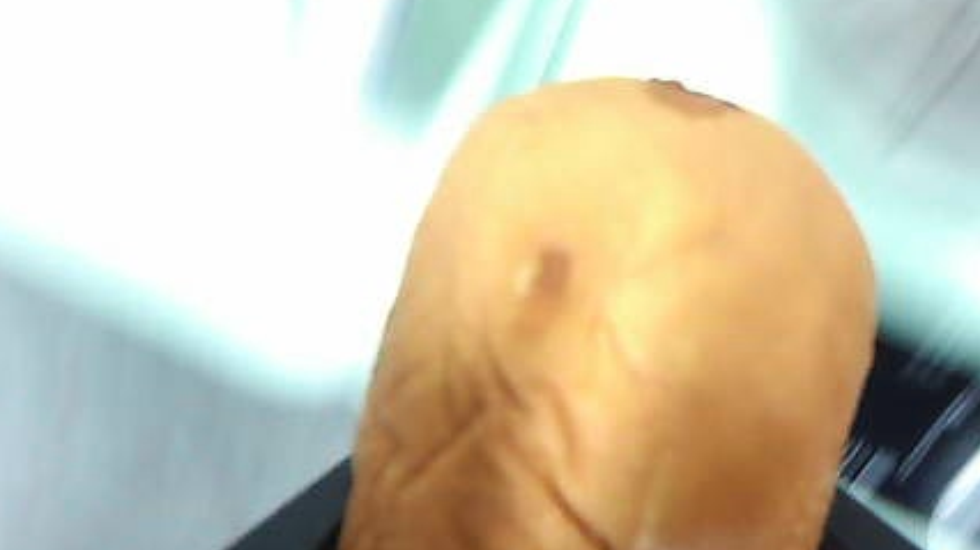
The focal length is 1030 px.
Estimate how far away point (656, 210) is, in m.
0.083
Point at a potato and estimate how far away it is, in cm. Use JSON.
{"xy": [622, 367], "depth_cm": 8.0}
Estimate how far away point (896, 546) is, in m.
0.096
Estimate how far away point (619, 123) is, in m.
0.088
